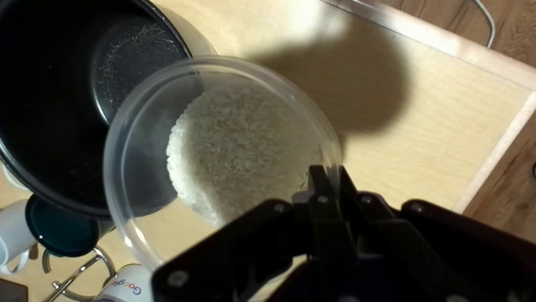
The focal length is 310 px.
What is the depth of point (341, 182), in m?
0.15
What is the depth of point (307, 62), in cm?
39.7
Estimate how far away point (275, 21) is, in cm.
38.6
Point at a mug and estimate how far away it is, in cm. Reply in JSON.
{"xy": [17, 239], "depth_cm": 47.5}
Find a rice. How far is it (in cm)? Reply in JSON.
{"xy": [243, 151], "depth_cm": 19.4}
